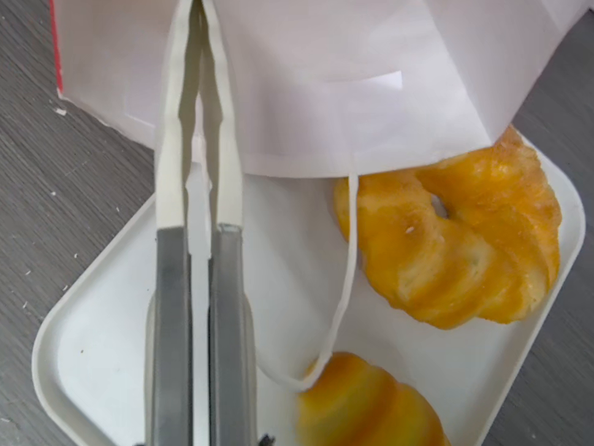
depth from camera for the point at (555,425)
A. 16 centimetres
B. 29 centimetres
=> B.
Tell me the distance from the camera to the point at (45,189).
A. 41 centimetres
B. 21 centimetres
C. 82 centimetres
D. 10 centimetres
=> B.
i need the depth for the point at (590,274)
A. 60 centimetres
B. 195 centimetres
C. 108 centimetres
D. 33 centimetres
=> D.
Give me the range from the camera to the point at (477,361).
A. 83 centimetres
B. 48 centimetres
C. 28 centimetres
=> C.
